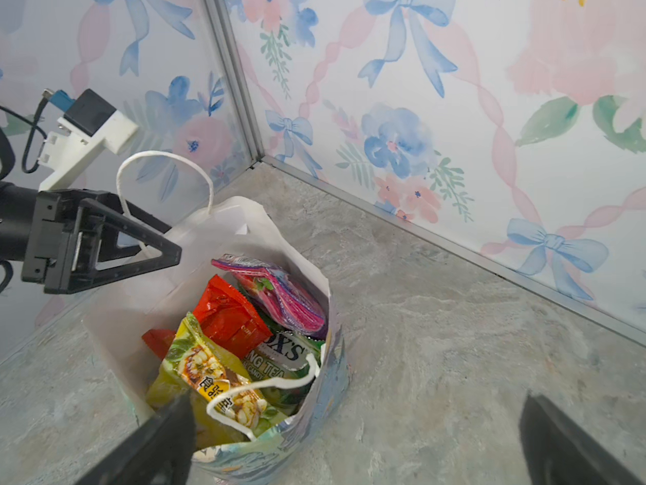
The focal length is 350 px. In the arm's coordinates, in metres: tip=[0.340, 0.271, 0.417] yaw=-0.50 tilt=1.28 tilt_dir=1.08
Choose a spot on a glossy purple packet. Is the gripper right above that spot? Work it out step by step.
Glossy purple packet: at (264, 280)
Where the gripper would land: below the picture
Gap right in the picture ≈ -0.098 m
Gap up in the picture ≈ 0.179 m
Picture right, in the arm's axes = (cos(yaw), sin(yaw)) = (cos(-0.50), sin(-0.50)) = (0.878, -0.479)
Picture up, in the arm's axes = (-sin(yaw), cos(yaw)) = (0.479, 0.878)
Move = gap right · picture right + gap up · picture up = -0.098 · (0.878, -0.479) + 0.179 · (0.479, 0.878) = (0.000, 0.204) m
Target = tip + move = (0.340, 0.271) + (0.000, 0.204) = (0.340, 0.475) m
Distance to move = √(0.000² + 0.204²) = 0.204 m
Lined up (within 0.02 m)? 0.204 ≥ 0.02, so no
